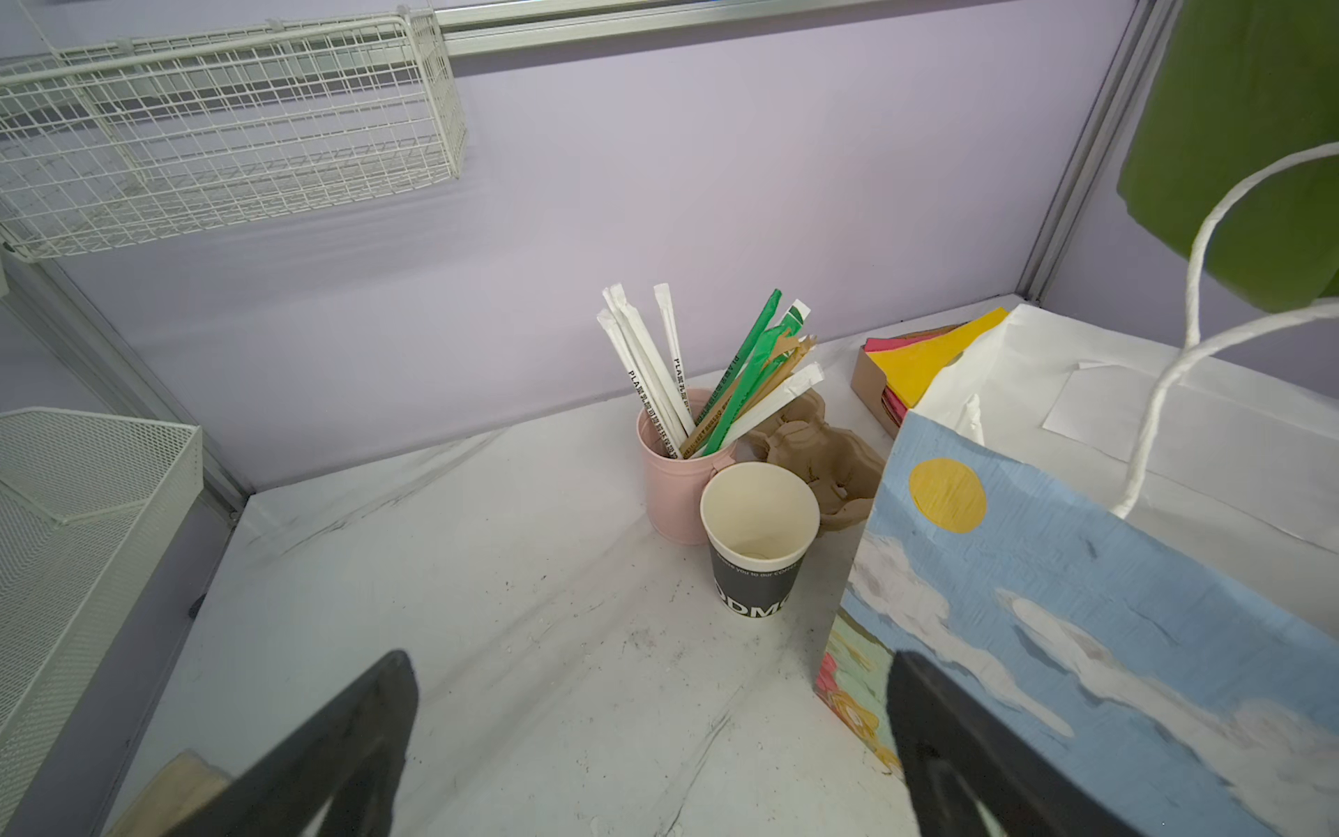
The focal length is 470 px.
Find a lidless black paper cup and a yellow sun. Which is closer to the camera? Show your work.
Lidless black paper cup: at (760, 507), depth ~ 40.5 cm
Yellow sun: at (946, 483), depth ~ 19.1 cm
Comparison: 19.1 < 40.5
Answer: yellow sun
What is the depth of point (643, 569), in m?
0.45
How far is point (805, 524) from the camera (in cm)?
36.2
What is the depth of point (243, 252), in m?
0.46
